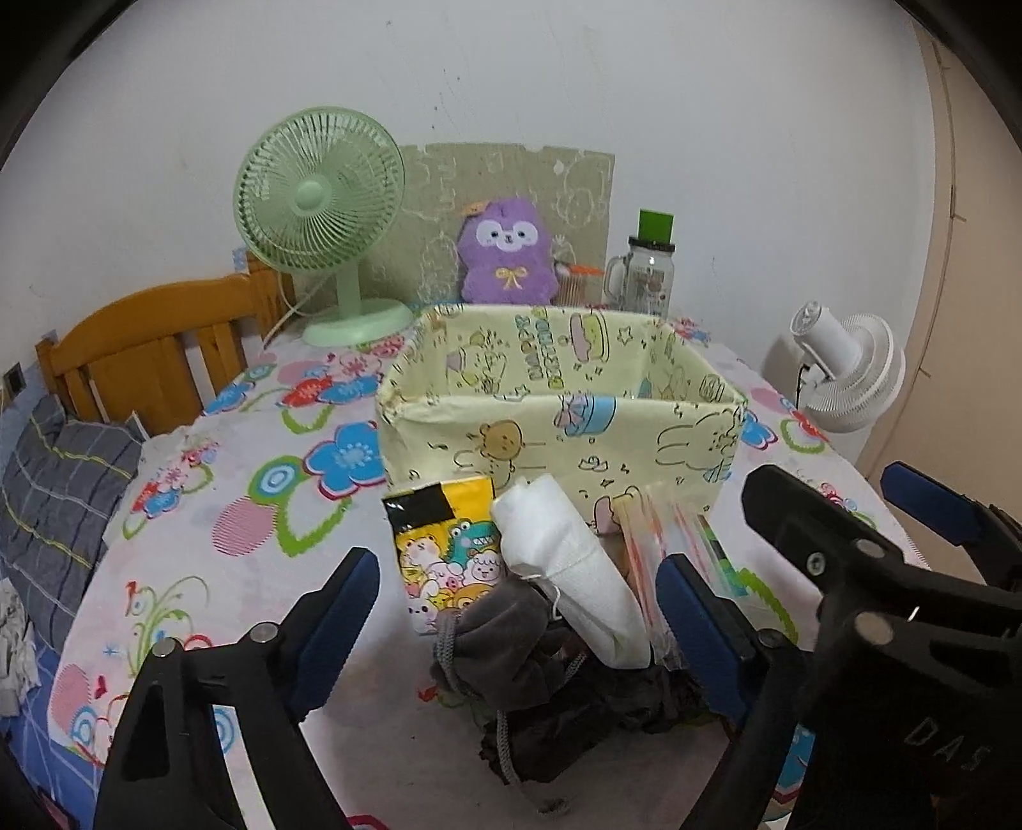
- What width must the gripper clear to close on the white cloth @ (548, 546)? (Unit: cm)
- 2.7 centimetres
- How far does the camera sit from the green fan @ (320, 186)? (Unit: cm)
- 32.1 centimetres
